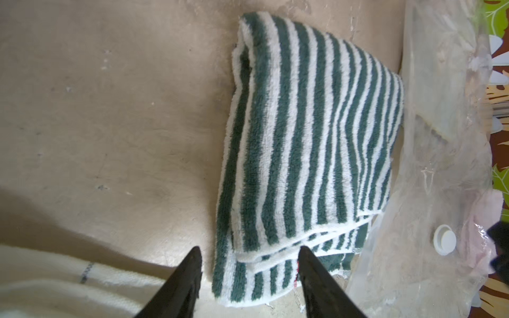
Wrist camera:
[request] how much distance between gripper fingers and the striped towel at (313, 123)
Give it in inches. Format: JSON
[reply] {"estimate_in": 4}
